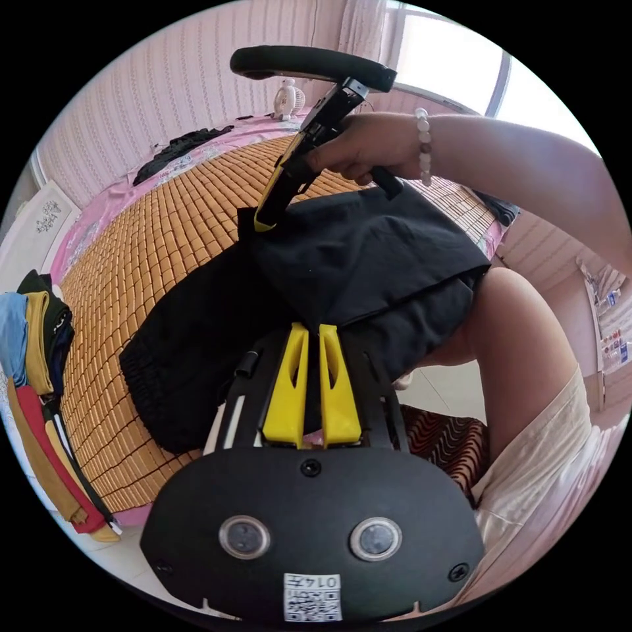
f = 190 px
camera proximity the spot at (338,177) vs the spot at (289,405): the spot at (289,405)
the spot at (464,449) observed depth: 0.215 m
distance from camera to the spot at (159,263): 0.307 m
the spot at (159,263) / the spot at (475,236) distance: 0.823 m
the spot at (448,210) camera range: 0.423 m
